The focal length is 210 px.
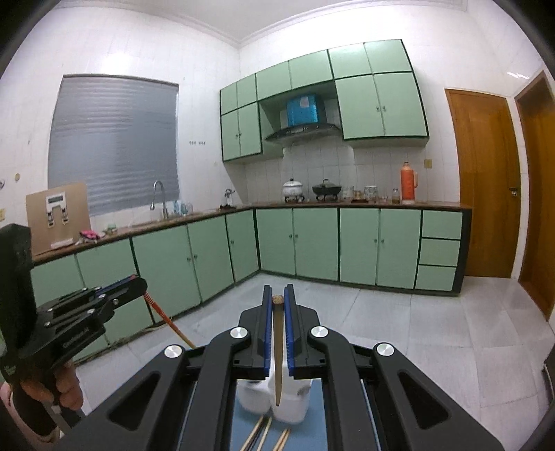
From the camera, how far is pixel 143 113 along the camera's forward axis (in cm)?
155.4

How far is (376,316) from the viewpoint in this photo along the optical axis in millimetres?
1371

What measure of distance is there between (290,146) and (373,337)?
2.232 m

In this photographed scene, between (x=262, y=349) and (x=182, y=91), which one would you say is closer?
(x=262, y=349)

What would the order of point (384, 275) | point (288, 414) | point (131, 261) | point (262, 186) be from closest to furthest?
point (288, 414)
point (131, 261)
point (384, 275)
point (262, 186)

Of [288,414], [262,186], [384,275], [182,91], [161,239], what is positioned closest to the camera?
[288,414]

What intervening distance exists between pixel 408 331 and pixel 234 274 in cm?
163.4

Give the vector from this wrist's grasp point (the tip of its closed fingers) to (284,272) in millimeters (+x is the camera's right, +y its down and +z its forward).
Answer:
(77, 348, 2134)

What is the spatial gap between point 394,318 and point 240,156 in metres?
2.270

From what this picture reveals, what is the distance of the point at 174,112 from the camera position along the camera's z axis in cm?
185.7

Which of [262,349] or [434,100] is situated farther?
[434,100]

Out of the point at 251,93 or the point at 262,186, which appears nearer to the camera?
the point at 251,93

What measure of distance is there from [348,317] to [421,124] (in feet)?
5.462

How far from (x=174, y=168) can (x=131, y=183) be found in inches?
20.62

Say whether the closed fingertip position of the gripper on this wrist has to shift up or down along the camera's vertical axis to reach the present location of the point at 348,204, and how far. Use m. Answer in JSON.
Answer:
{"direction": "up", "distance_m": 0.303}

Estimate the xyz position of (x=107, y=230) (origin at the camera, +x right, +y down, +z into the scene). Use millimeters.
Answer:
(-1395, -47, 1334)

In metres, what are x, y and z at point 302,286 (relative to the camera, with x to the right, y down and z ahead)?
(0.250, 0.484, 2.028)

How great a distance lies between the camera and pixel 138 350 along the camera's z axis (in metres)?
1.073

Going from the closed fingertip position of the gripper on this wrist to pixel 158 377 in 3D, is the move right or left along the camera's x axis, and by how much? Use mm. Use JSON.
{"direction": "left", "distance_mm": 39}

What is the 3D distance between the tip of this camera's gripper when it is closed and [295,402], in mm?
275

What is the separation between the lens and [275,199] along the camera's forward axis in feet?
8.972

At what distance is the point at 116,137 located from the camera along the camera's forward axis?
1376 mm

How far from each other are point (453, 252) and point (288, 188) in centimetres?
173.4

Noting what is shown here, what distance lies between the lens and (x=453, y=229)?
1.255 m

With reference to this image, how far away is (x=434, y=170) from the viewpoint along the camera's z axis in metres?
1.643

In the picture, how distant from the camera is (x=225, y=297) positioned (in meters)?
1.903

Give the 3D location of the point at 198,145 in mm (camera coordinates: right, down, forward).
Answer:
(-911, -1059, 2201)
